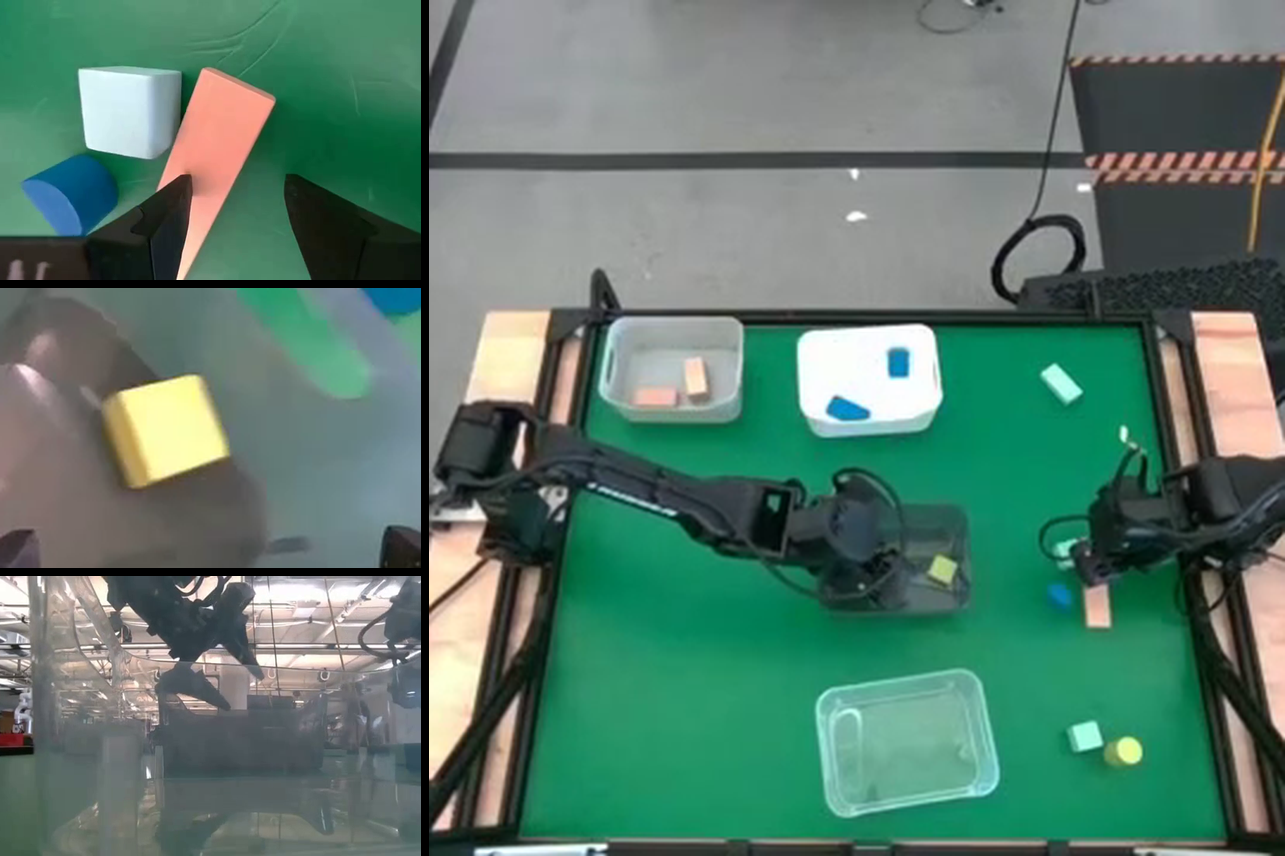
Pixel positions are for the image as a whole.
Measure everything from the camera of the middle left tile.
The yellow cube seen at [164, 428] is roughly 36 mm across.
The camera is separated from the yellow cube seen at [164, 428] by 198 mm.
